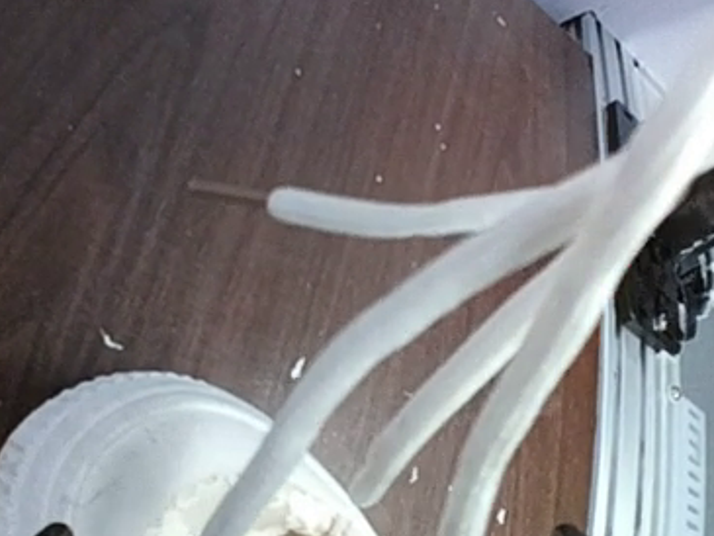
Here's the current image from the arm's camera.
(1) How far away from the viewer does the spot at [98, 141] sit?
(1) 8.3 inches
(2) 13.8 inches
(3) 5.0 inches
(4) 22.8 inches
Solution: 1
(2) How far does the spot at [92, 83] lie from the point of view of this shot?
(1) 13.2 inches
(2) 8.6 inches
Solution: 2
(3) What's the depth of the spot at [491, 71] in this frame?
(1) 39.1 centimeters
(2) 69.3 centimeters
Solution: 1
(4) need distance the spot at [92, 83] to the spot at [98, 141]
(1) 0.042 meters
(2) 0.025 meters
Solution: 2
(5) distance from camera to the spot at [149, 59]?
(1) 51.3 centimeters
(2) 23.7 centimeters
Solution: 2
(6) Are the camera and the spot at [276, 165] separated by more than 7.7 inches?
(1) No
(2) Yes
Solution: 2
